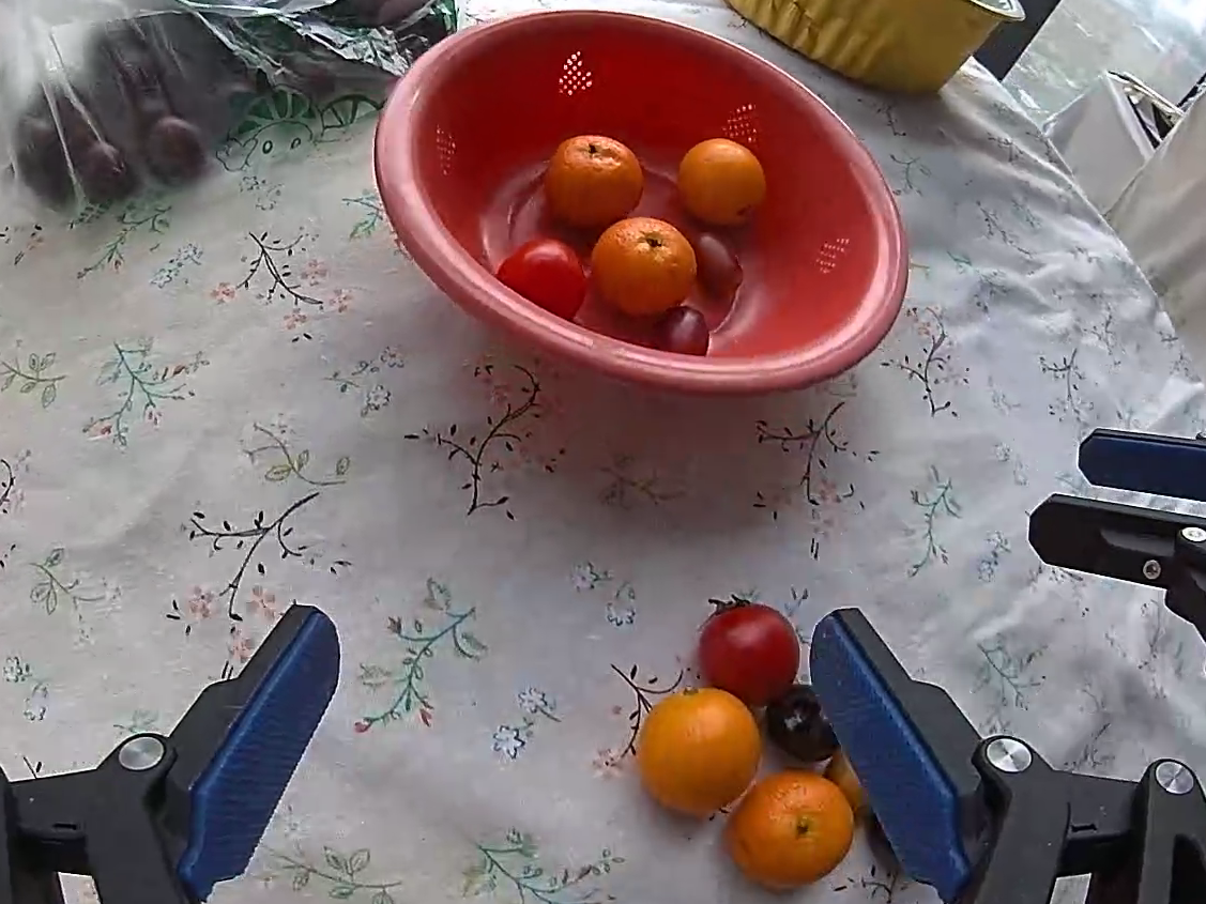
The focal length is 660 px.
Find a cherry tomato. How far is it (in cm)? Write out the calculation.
Pixel: (543, 277)
Edges: (513, 252), (586, 295)
Apparent size = sqrt((586 - 513)^2 + (295 - 252)^2) = 85 px
Actual size ≈ 2.9 cm
Distance from the camera = focal length * actual size / apparent size = 660 * 2.9 / 85 = 22.5 cm
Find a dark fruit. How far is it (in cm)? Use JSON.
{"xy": [803, 721], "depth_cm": 17.8}
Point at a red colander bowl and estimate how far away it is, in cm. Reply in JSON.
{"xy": [615, 74], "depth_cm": 26.5}
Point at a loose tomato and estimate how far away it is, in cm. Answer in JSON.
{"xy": [749, 652], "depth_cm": 18.1}
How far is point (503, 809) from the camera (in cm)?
16.9
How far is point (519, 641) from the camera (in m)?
0.194
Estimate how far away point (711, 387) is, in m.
0.174
